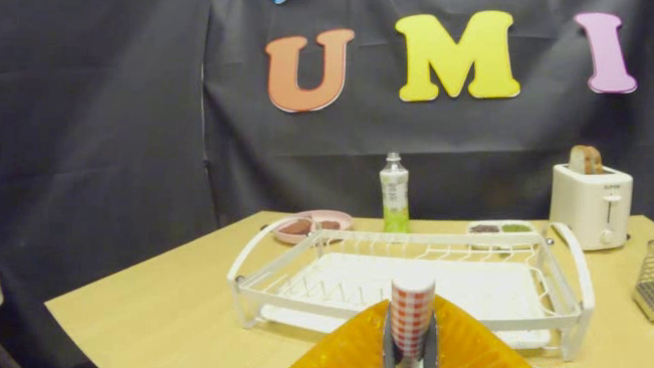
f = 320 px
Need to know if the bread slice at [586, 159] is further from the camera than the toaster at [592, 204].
Yes
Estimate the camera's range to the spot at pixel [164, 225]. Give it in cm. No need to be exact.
Close to 93 cm.
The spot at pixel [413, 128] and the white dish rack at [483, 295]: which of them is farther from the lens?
That would be the spot at pixel [413, 128].
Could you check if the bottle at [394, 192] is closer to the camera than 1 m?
Yes
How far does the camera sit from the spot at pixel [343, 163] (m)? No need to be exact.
0.93 m or so.
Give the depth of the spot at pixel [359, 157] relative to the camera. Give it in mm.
I'd estimate 913 mm.
